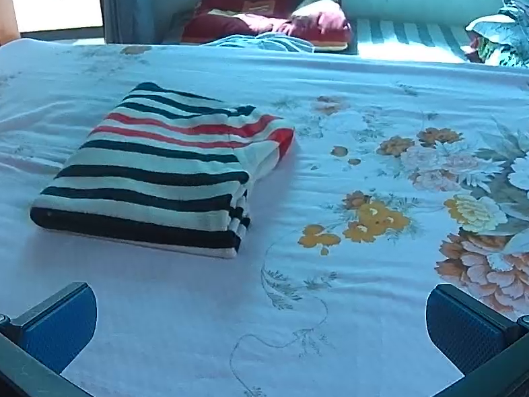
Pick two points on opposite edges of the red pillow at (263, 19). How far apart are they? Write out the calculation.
Physical size ≈ 59.9 cm
Edge pixels: (190, 19), (347, 19)
Size in the image = 347 − 190 = 157 px
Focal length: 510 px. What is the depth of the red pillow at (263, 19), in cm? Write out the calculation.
Distance = focal length × physical size ÷ size in the image = 510 × 59.9 ÷ 157 = 194.6 cm
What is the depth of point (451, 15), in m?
2.13
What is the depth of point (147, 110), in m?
0.65
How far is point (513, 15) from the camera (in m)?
1.52
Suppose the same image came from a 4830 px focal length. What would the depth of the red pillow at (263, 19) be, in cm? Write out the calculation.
Distance = focal length × physical size ÷ size in the image = 4830 × 59.9 ÷ 157 = 1842.8 cm
